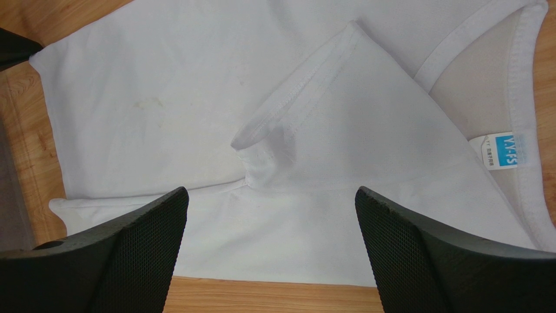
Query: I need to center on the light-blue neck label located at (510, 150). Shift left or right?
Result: right
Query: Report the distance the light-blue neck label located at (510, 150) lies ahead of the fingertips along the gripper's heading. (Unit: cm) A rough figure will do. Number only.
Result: 4
